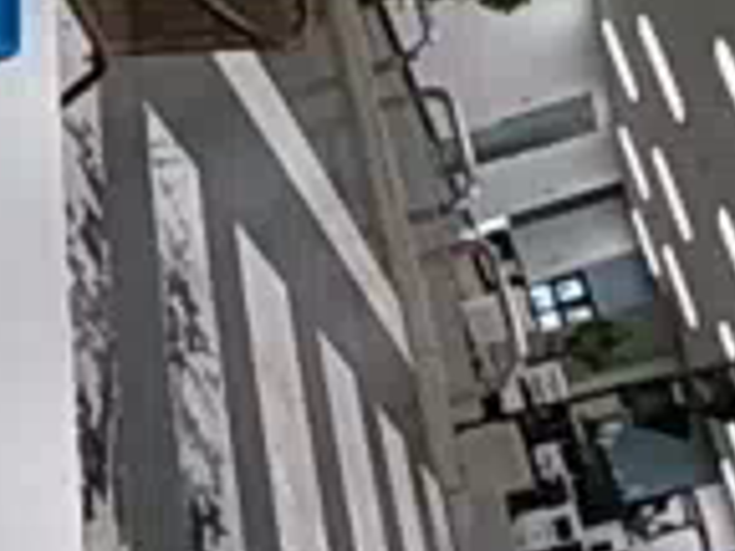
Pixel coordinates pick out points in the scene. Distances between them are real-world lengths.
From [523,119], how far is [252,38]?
22.277 feet

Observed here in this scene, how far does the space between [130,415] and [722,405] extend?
570.8 centimetres

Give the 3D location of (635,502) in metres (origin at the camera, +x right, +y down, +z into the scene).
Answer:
(2.431, 2.067, 10.034)

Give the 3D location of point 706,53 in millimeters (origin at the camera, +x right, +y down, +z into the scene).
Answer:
(2281, -1493, 7480)

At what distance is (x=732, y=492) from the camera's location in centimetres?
1002.2

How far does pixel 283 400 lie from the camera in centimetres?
398.8

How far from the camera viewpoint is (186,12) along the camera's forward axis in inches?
78.09

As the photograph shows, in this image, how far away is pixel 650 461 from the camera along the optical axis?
9.938 m

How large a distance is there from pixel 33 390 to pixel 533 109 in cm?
819.6

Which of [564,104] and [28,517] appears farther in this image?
[564,104]

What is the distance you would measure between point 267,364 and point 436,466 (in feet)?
10.485

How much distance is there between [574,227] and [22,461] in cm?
830.1

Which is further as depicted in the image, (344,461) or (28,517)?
(344,461)

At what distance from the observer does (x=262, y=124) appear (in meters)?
5.170

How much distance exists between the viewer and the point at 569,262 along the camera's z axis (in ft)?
28.591

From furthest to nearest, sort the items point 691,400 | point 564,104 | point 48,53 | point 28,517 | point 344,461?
point 564,104
point 691,400
point 344,461
point 48,53
point 28,517

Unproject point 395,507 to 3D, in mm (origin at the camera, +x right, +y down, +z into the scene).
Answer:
(133, 1109, 5271)

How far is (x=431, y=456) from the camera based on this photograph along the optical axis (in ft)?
22.336

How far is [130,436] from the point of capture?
261.1 cm

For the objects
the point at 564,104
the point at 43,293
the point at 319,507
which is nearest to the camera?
the point at 43,293

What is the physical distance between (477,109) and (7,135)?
8.071 m

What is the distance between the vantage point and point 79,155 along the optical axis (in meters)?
2.838

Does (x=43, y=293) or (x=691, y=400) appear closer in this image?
(x=43, y=293)
